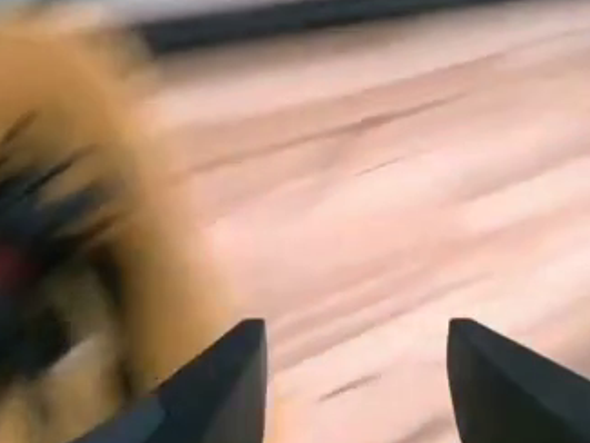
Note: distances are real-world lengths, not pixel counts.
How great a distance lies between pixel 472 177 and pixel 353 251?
0.325 ft

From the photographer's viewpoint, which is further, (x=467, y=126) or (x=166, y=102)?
(x=467, y=126)

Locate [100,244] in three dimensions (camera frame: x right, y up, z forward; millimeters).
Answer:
(-89, -11, 270)

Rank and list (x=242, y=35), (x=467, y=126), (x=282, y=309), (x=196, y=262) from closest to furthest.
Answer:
(x=196, y=262), (x=282, y=309), (x=242, y=35), (x=467, y=126)

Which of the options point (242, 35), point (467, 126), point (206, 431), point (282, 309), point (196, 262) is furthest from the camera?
point (467, 126)

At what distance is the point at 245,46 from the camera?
33.0 centimetres

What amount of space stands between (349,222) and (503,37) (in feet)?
0.620

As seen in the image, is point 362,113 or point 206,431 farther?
point 362,113

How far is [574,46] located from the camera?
42.6 cm

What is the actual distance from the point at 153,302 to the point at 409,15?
243 mm

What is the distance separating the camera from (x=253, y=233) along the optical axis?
30.0cm

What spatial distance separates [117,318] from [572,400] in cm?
22.6

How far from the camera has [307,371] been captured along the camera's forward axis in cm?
28.9

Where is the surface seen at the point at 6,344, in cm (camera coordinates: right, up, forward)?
(-11.3, -4.8, 23.0)

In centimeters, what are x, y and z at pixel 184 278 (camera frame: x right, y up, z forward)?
(-5.0, -2.6, 26.7)

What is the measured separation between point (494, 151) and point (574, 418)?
1.069 ft

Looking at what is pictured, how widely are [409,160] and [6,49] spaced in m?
0.214

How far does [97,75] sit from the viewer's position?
26.3 cm

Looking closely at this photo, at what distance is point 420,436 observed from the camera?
299 mm

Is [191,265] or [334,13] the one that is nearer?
[191,265]

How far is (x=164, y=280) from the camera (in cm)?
27.5

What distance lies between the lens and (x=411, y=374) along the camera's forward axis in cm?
30.7

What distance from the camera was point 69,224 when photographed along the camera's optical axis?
0.866 ft
